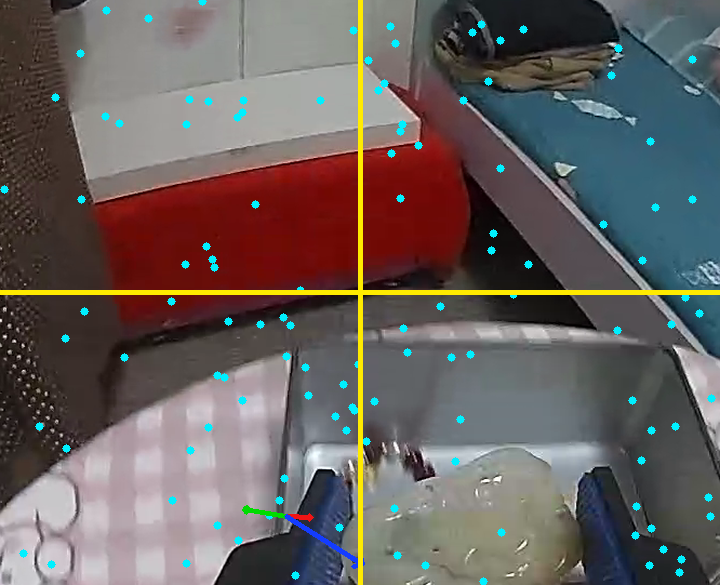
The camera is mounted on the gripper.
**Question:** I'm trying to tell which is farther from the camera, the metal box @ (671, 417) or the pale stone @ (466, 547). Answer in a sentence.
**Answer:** The metal box is further away.

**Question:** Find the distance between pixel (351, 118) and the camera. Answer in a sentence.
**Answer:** Its depth is about 122.1cm.

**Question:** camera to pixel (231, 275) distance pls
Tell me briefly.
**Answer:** Roughly 121.9cm from the viewpoint.

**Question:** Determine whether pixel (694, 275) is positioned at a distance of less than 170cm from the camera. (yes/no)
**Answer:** Yes

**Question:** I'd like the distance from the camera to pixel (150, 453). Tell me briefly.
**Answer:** Roughly 28.4cm.

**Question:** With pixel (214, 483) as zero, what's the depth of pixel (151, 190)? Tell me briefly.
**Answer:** By about 83.3cm.

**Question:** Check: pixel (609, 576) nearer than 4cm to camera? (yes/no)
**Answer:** No

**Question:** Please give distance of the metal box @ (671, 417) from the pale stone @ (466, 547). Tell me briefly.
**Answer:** Straight line: 15.7cm.

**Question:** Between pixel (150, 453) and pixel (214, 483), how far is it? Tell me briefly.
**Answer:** Roughly 3.5cm.

